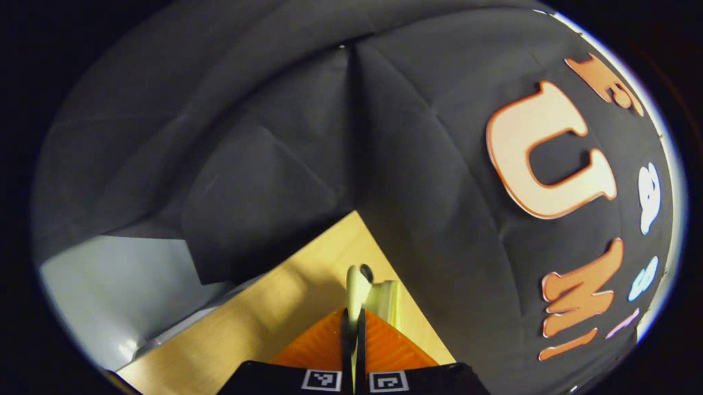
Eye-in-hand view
Estimate the camera's range to the point at [220, 185].
Answer:
approx. 66.8 centimeters
Estimate the camera's range to the point at [450, 126].
Answer:
approx. 44.8 centimeters
Estimate the camera's range to the point at [203, 189].
Answer:
approx. 66.3 centimeters
Estimate the camera's range to the point at [493, 280].
Answer:
approx. 50.5 centimeters
Estimate the camera's range to the point at [383, 245].
Answer:
approx. 62.8 centimeters
Estimate the camera's range to the point at [323, 193].
Answer:
approx. 64.7 centimeters
Find the distance between the point at [476, 144] and the camera.
Answer:
approx. 43.6 centimeters
